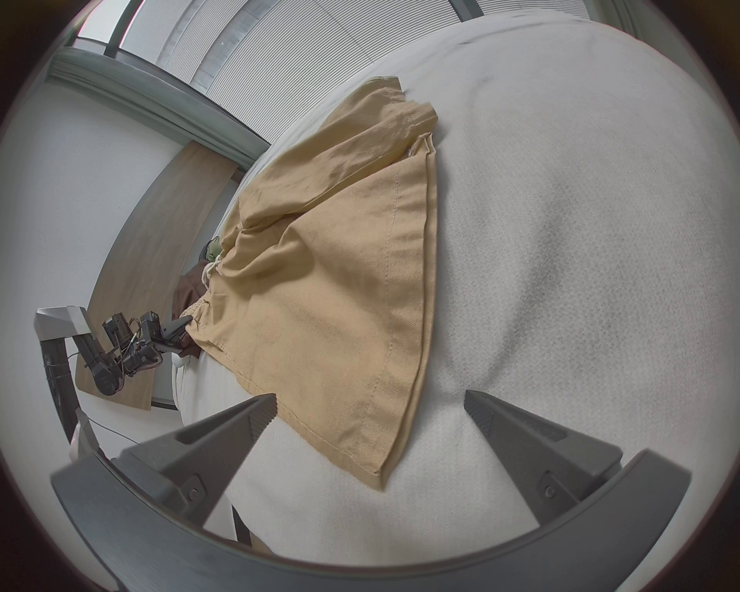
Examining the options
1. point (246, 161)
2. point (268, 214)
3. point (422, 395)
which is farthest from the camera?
point (246, 161)

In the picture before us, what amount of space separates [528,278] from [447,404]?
0.065 meters

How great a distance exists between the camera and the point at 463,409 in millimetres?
73

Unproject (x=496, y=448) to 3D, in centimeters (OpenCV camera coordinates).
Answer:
(4.8, 5.7, 5.5)

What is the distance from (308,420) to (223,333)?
24.1 cm

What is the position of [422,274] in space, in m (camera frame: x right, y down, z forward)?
(0.026, -0.010, 0.095)

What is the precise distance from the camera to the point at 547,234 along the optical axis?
0.231 ft

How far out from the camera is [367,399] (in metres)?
0.101

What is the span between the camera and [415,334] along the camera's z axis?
0.095 metres

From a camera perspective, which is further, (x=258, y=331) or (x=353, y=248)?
(x=258, y=331)

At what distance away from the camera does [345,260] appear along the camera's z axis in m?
0.123

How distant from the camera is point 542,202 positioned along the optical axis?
74mm

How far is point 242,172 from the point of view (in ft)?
3.638

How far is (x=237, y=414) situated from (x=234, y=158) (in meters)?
1.589

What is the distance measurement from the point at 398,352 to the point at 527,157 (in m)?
0.137

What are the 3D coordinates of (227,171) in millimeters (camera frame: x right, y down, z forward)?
(-922, -812, 1005)

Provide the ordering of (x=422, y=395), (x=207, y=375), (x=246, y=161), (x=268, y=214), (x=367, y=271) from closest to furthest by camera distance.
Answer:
(x=422, y=395), (x=367, y=271), (x=268, y=214), (x=207, y=375), (x=246, y=161)

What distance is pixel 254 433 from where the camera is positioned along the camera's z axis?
0.067 meters

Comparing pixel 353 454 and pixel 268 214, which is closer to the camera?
pixel 353 454

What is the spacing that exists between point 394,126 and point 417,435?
0.213 m

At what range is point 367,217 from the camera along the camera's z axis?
0.398 feet

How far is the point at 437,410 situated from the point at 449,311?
0.046 meters

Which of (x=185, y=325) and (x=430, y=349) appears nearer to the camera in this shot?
(x=430, y=349)
